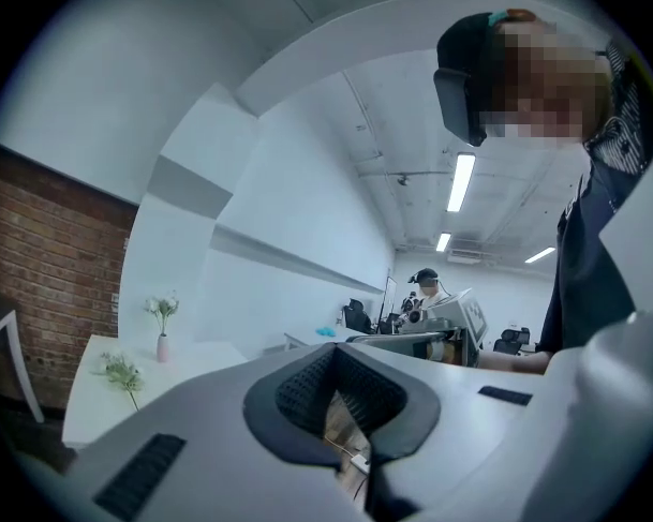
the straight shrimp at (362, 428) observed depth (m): No straight shrimp in this image.
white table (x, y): (204, 360)
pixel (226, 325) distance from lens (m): 1.106
